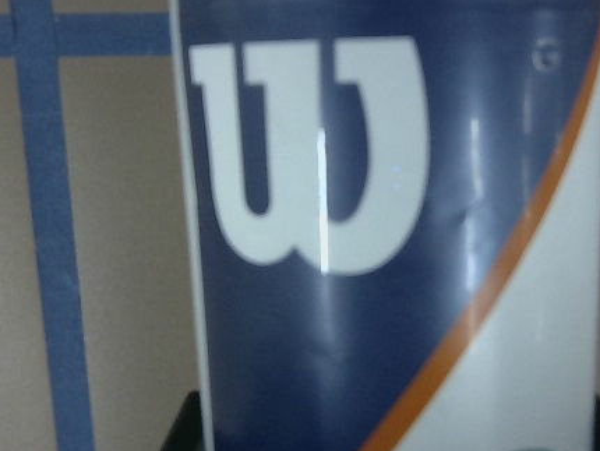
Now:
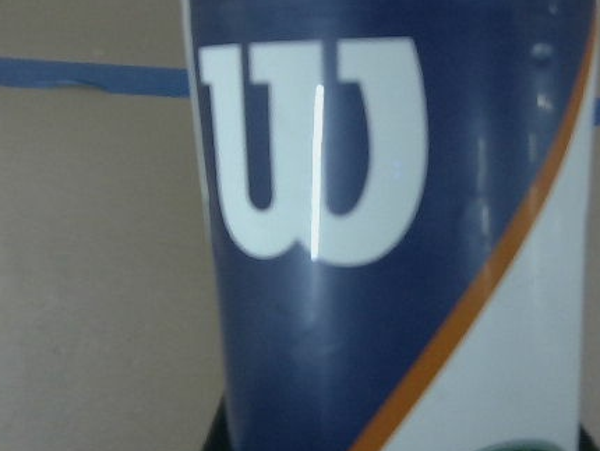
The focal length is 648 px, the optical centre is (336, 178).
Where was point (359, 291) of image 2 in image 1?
moved
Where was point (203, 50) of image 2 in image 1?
on the gripper
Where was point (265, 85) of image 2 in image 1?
moved
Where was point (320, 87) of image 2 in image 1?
moved
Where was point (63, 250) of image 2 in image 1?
out of view
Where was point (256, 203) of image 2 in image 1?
moved
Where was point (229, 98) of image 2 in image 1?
moved
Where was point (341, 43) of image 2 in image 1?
moved
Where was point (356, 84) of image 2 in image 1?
moved
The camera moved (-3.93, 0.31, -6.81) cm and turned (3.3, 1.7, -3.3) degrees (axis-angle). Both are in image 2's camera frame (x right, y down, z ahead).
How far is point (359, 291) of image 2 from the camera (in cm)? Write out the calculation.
Match in image 1: it moved, so can't triangulate
Depth by eye: about 9.3 cm
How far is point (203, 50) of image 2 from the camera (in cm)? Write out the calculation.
Match in image 1: it moves with the camera, so can't triangulate
Depth by eye: about 9.8 cm
